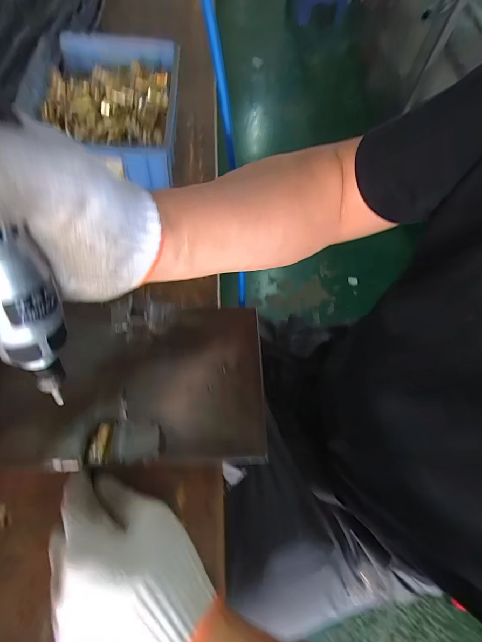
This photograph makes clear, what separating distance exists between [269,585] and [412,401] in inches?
10.16

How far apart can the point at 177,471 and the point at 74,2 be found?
0.906 metres

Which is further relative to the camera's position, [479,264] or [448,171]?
[448,171]

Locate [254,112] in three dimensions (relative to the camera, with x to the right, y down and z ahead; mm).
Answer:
(76, -1318, 2084)

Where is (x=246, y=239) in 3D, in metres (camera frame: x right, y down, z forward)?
(0.003, -0.062, 0.249)

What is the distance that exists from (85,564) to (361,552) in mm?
331

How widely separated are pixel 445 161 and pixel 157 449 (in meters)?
0.332

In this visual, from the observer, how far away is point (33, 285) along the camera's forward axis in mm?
143

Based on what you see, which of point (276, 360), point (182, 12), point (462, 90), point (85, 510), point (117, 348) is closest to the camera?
point (85, 510)

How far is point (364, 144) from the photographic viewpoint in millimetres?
291

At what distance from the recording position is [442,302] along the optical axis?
251 mm

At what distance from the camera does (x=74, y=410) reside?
28.0cm

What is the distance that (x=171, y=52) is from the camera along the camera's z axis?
0.539 m

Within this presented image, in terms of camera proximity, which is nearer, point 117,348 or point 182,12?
point 117,348

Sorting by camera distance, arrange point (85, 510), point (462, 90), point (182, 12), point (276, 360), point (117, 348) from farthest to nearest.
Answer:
1. point (182, 12)
2. point (276, 360)
3. point (117, 348)
4. point (462, 90)
5. point (85, 510)

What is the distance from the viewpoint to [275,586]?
325 mm

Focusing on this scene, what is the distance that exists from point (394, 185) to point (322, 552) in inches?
15.70

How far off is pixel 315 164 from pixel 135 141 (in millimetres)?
280

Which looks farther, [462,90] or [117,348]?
[117,348]

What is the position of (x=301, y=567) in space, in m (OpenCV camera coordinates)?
(0.069, 0.288, 0.343)

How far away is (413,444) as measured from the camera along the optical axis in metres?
0.254

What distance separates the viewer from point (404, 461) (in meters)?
0.265

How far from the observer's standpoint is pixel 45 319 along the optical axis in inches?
6.04
